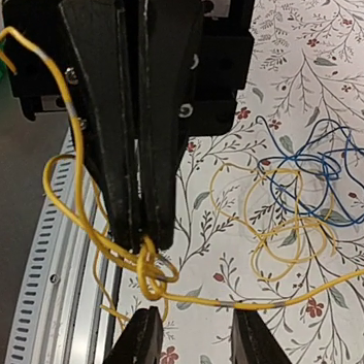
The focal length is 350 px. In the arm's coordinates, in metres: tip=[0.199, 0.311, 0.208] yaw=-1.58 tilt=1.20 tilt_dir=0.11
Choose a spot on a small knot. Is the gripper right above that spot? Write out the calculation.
Small knot: pixel (151, 261)
Where the gripper would land: (193, 321)
Offset right in the picture ≈ -0.001 m
Offset up in the picture ≈ 0.008 m
Picture right, in the arm's axes = (cos(yaw), sin(yaw)) = (cos(-1.58), sin(-1.58)) = (-0.009, -1.000)
Picture up, in the arm's axes = (-sin(yaw), cos(yaw)) = (1.000, -0.009)
Move = offset right × picture right + offset up × picture up = -0.001 × (-0.009, -1.000) + 0.008 × (1.000, -0.009) = (0.008, 0.001) m
Goal = tip + move = (0.199, 0.311) + (0.008, 0.001) = (0.207, 0.312) m
Distance to move = √(0.008² + 0.001²) = 0.008 m
Lined up (within 0.02 m)? 0.008 < 0.02, so yes
